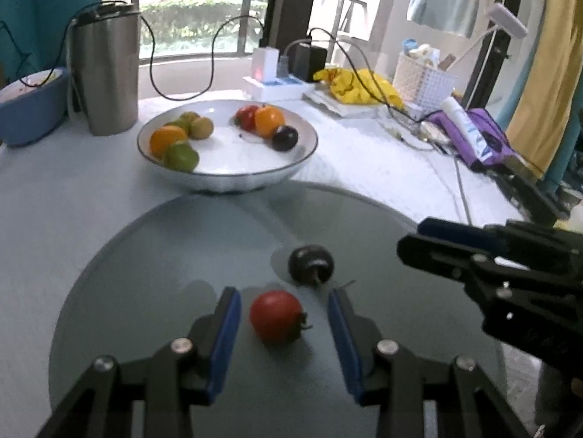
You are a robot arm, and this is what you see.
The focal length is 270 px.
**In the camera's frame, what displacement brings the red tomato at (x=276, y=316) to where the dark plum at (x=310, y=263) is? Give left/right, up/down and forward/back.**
Right 0.8 in; up 0.9 in; forward 1.1 in

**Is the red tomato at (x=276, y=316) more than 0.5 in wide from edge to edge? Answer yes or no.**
Yes

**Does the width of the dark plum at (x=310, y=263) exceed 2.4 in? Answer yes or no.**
No

